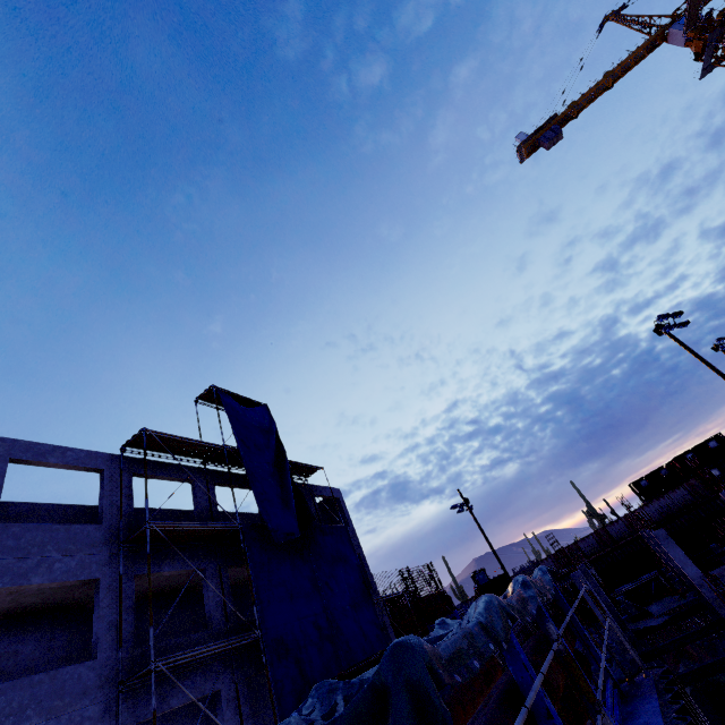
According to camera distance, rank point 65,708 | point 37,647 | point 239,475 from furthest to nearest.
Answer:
1. point 239,475
2. point 37,647
3. point 65,708

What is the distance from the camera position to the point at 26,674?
39.4 ft

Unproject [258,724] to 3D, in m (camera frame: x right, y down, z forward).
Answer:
(-4.75, 16.60, 16.62)

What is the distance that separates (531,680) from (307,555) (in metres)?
16.4

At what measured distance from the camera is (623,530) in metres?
44.9

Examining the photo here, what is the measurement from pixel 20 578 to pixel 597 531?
5567 cm

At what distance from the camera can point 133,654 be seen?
444 inches

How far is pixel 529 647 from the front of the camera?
15.0ft

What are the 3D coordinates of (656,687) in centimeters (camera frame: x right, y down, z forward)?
(422, 465, 520)

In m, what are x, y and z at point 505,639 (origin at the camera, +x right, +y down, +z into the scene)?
(1.20, 2.33, 3.05)

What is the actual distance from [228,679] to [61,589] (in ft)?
21.5

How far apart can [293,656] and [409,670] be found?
15206 mm

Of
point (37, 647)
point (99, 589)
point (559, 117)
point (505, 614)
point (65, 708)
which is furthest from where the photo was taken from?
point (559, 117)

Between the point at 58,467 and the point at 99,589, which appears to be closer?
the point at 99,589

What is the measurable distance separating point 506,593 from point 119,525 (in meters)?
14.1

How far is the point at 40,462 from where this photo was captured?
12594 millimetres

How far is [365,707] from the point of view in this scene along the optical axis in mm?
2043

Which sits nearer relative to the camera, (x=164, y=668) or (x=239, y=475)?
(x=164, y=668)

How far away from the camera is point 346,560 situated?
1961cm

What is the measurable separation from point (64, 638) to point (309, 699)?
50.9 ft

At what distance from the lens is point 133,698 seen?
10617mm

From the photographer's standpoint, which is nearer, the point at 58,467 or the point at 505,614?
the point at 505,614

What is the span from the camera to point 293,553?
1688 centimetres
